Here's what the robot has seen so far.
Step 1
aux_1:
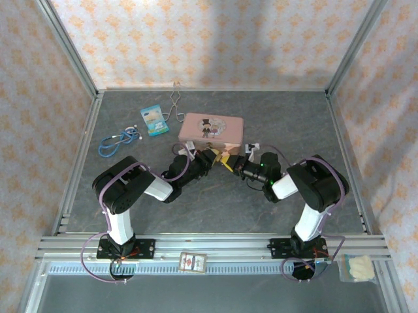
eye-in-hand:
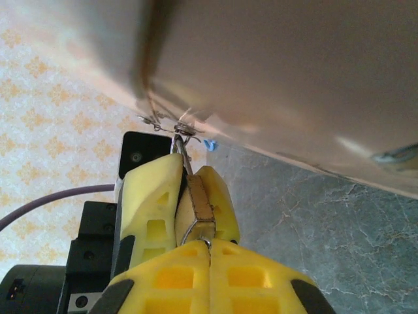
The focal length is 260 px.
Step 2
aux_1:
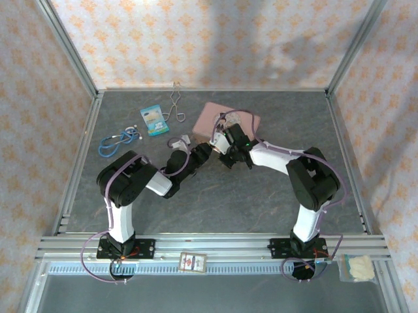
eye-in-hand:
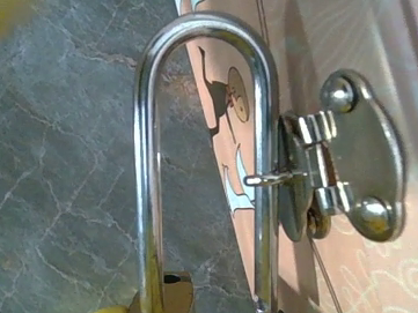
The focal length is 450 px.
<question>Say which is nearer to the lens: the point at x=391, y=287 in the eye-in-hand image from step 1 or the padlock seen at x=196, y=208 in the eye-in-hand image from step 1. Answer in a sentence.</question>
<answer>The padlock seen at x=196, y=208 in the eye-in-hand image from step 1 is closest.</answer>
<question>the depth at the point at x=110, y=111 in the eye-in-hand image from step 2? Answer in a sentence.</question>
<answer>Its depth is about 5.1in.</answer>
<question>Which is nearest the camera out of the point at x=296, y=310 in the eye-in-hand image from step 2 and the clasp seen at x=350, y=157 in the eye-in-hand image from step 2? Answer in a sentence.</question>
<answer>I'd say the clasp seen at x=350, y=157 in the eye-in-hand image from step 2.</answer>
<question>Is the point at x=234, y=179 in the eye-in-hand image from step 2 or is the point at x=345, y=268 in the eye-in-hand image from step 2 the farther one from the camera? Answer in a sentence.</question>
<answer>The point at x=234, y=179 in the eye-in-hand image from step 2, it's more distant.</answer>
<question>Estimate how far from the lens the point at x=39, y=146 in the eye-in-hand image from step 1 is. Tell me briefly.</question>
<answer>Somewhere near 26.5in.</answer>
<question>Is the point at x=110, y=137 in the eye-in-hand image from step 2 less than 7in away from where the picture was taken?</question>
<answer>yep</answer>
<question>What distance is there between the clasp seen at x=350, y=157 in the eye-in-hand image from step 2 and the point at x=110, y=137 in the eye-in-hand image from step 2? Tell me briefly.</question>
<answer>3.2in or so.</answer>
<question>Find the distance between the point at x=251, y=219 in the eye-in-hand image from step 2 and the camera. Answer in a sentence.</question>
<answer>The point at x=251, y=219 in the eye-in-hand image from step 2 sits about 4.6in away.</answer>
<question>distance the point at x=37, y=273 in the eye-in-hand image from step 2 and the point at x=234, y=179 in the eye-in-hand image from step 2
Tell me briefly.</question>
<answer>About 2.3in apart.</answer>
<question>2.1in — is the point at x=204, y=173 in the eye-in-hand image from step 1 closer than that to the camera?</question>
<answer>nope</answer>
